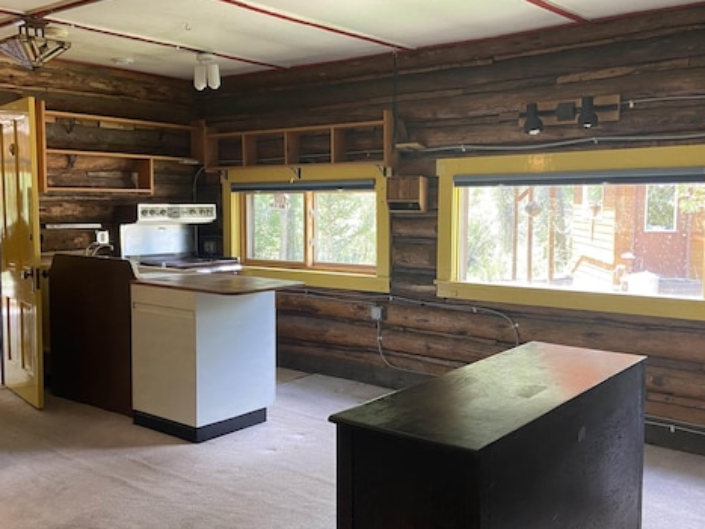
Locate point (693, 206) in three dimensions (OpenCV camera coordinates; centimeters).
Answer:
(198, -34, 420)

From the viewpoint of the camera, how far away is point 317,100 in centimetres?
591

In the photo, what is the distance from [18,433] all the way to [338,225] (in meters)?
2.79

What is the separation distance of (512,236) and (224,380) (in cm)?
215

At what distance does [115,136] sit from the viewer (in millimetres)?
6107

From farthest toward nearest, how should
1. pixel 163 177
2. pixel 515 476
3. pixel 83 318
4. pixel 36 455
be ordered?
pixel 163 177
pixel 83 318
pixel 36 455
pixel 515 476

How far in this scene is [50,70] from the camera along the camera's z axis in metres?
5.69

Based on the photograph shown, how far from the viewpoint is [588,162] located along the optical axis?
447 cm

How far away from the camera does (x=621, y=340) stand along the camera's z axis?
14.7 ft

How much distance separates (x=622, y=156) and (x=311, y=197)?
8.74ft

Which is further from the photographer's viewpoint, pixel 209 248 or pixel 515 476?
pixel 209 248

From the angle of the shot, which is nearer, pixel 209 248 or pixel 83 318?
pixel 83 318

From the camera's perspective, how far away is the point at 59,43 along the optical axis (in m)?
4.54

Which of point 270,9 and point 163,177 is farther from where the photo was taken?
point 163,177

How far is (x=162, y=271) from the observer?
208 inches

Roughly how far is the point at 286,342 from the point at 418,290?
4.84 feet

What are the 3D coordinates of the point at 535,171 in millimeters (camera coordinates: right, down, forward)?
(1181, -600, 4706)

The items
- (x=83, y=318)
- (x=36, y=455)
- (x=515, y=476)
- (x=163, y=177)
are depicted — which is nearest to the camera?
(x=515, y=476)

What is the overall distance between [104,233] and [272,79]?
1.87 metres

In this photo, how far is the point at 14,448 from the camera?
4.30 metres

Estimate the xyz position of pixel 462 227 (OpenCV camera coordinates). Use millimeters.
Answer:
(788, -264, 5212)

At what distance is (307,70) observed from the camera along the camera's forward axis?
5937 mm

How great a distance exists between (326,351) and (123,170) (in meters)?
2.28
